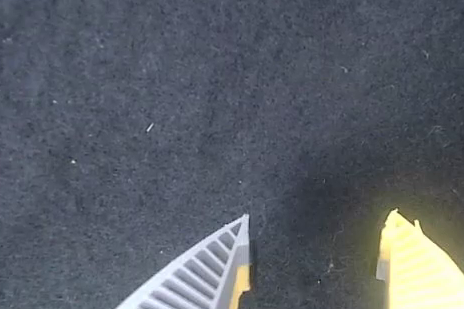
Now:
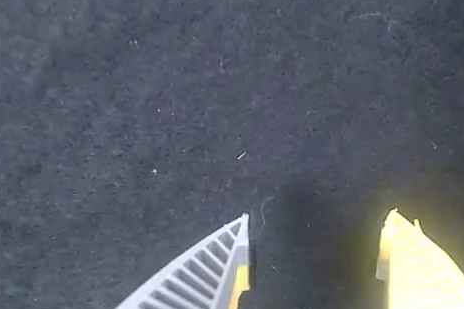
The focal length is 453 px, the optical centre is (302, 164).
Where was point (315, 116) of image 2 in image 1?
[209, 69]
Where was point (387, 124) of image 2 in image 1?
[287, 59]
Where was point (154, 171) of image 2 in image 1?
[72, 162]
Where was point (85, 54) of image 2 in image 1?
out of view
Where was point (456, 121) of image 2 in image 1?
[360, 37]
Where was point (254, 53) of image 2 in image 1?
[125, 19]
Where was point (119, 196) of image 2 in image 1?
[49, 194]
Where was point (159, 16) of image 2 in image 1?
[21, 7]
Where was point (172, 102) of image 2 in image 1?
[64, 90]
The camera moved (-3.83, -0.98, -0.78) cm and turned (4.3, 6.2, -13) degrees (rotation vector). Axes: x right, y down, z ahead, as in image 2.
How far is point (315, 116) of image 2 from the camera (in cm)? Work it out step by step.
In image 1: (209, 69)
Lens distortion: small
With the camera's turn undone = (209, 69) rotated by (-4.3, -6.2, 13) degrees = (179, 78)
Parallax in x = 179 - 315 = -136 px
Pixels from centre = 179 - 302 = -123 px
Depth = (focal length · move right - pixels from centre · move ahead) / parallax = (453 · (-3.83) - (-123) · (-0.78)) / (-136) = (-1734.99 - 95.94) / (-136) = -1830.93 / (-136) = 13.5 cm
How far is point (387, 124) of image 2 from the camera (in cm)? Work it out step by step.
In image 1: (287, 59)
Lens distortion: small
With the camera's turn undone = (287, 59) rotated by (-4.3, -6.2, 13) degrees = (259, 87)
Parallax in x = 259 - 387 = -128 px
Pixels from centre = 259 - 302 = -43 px
Depth = (focal length · move right - pixels from centre · move ahead) / parallax = (453 · (-3.83) - (-43) · (-0.78)) / (-128) = (-1734.99 - 33.54) / (-128) = -1768.53 / (-128) = 13.8 cm
